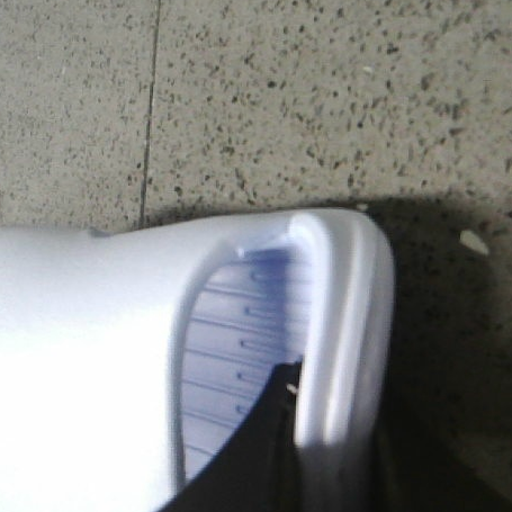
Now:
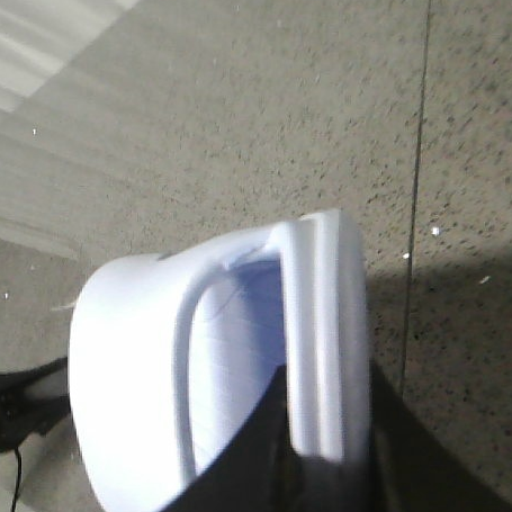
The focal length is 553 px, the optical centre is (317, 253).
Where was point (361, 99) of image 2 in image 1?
[78, 122]
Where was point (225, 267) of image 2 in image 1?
moved
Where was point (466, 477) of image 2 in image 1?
on the gripper
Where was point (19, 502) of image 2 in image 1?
out of view
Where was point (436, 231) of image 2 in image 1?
hidden
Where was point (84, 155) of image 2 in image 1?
out of view
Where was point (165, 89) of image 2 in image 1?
out of view
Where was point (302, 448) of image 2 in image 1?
moved
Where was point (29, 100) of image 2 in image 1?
out of view
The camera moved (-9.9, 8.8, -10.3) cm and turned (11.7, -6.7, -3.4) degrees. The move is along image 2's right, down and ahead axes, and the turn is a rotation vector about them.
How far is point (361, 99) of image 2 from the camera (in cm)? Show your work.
Match in image 1: (78, 122)
Lens distortion: small
Corrected for the turn = (78, 122) rotated by (-11.7, 6.7, 3.4) degrees = (161, 229)
Shift in x = 161 - 361 = -200 px
Pixels from centre = 161 - 317 = -156 px
Depth = (focal length × move right - pixels from centre × move ahead) / shift = (553 × (-9.9) - (-156) × (-10.3)) / (-200) = (-5474.7 - 1606.8) / (-200) = -7081.5 / (-200) = 35.4 cm
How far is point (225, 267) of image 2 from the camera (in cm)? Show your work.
Match in image 1: it moved, so can't triangulate
Depth ≈ 13.4 cm
